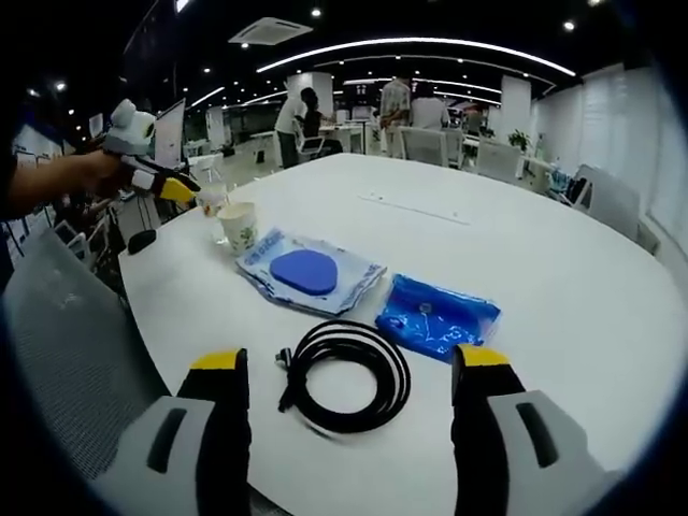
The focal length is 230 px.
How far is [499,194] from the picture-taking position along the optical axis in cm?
68.9

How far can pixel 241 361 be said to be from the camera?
8.7 cm

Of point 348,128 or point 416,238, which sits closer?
point 416,238

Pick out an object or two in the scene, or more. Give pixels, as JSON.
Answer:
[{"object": "white table", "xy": [559, 270]}]

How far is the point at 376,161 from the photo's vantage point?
1.016 meters

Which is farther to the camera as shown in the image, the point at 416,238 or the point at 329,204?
the point at 329,204

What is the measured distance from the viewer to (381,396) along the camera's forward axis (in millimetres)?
179

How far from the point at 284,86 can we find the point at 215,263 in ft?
21.763

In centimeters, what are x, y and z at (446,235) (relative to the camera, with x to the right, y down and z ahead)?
(19.8, -3.6, 42.7)

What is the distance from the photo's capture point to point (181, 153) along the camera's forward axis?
573 millimetres

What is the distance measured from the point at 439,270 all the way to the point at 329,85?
671.2 cm

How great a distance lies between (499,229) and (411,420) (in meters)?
0.475

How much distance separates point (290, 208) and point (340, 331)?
0.409m

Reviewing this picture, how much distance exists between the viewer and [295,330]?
0.826 ft

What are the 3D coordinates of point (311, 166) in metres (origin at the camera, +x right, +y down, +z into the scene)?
(-0.168, -0.396, 0.962)

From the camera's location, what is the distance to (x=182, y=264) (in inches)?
14.18

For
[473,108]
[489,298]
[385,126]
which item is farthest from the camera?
[473,108]

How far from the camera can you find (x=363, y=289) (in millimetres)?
285
